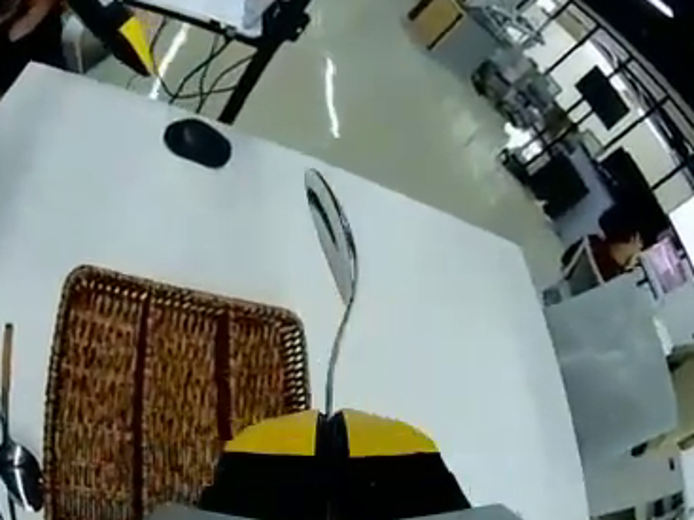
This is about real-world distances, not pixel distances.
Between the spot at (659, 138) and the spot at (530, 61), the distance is 80.6 inches.
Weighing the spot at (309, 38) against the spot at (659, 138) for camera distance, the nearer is the spot at (309, 38).
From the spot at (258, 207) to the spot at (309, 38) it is 111.1 inches.
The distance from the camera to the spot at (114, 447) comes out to 11.4 inches.
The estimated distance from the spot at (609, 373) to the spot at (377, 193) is 29.6 inches.
